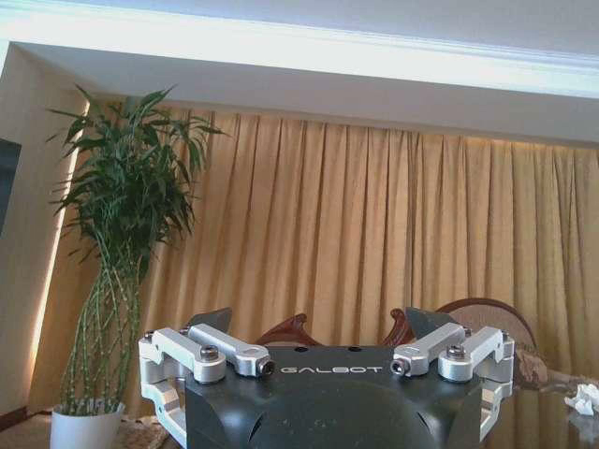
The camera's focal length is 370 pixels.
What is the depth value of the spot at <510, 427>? 24.2in
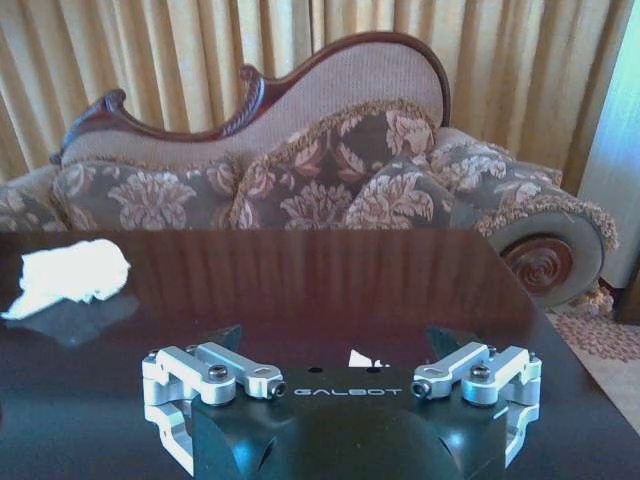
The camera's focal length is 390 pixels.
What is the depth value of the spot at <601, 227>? 33.7in
